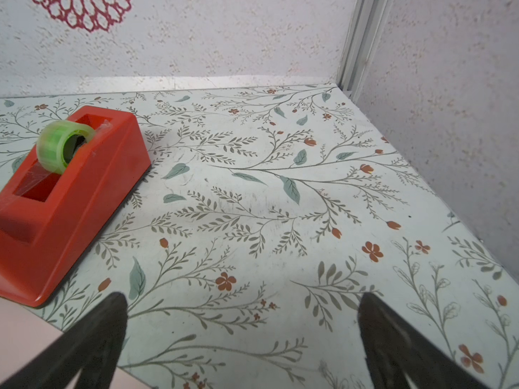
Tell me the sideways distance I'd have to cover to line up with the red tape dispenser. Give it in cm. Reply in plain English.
The lateral offset of the red tape dispenser from the gripper fingertips is 13.6 cm to the left.
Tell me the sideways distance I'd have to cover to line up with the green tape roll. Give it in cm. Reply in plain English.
The lateral offset of the green tape roll from the gripper fingertips is 14.1 cm to the left.
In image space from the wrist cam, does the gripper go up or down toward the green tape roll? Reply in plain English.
Seen from the hand camera, aiming at the green tape roll calls for a shift up.
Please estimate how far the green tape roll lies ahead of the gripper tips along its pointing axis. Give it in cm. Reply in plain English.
The forward distance from the fingertips along the gripper's axis to the green tape roll is 10.9 cm.
